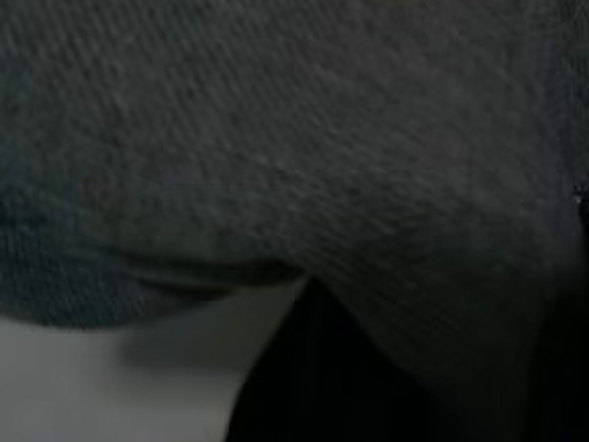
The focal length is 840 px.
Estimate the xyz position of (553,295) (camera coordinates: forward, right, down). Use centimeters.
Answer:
(7.5, 2.4, 0.7)

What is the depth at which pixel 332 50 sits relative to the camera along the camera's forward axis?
0.067m

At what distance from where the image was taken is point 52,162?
2.73 inches

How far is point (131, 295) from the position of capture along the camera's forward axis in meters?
0.077

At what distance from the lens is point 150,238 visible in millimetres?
67

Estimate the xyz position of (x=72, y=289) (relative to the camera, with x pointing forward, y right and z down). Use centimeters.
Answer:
(7.8, -1.9, 0.6)

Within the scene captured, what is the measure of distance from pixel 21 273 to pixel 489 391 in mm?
43

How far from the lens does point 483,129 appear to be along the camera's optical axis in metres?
0.070

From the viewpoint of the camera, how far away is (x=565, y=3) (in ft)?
0.285

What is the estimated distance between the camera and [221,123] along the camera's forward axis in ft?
0.217

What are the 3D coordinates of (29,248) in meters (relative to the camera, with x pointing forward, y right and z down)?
(0.077, -0.022, 0.002)

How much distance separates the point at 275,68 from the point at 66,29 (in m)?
0.018

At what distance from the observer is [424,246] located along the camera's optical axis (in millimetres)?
66

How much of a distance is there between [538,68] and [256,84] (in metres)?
0.032

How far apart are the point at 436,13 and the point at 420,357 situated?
3.0cm

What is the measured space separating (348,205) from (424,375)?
19 mm

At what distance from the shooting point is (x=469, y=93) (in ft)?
0.230
